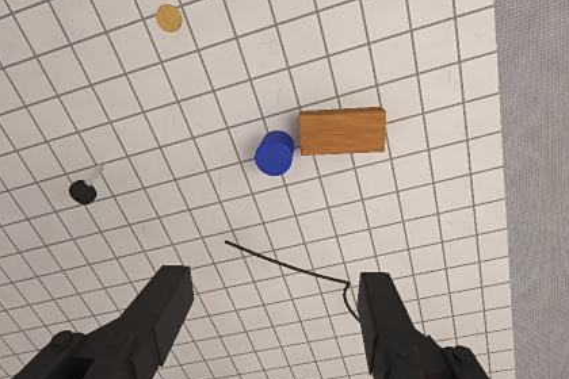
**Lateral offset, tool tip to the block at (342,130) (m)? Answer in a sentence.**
The lateral shift required before the jaws line up with the block at (342,130) is 0.038 m to the right.

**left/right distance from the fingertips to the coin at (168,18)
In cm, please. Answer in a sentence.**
The left-right offset of the coin at (168,18) with respect to the end effector is 10.1 cm to the left.

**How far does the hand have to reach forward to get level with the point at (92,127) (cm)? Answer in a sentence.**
Measured along the approach axis, the fingertips are short of the point at (92,127) by 18.6 cm.

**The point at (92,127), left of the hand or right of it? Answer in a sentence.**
Horizontally, the point at (92,127) is offset from the gripper to the left.

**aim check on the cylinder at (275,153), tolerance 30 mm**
yep

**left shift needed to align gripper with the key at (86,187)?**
yep

